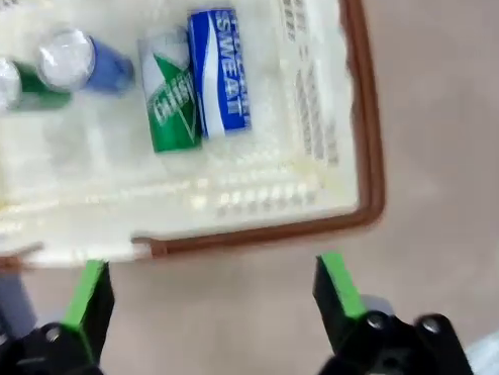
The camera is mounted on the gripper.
1. how long is the green can actually, not in the image
Tell me briefly.
I'd guess 119 mm.
2. The basket at (336, 116) is how far from the green can at (170, 91)? Tell me briefly.
174 mm or so.
3. What's nearer the camera in this picture, the basket or the green can? Tell me briefly.
The basket, by the look of it.
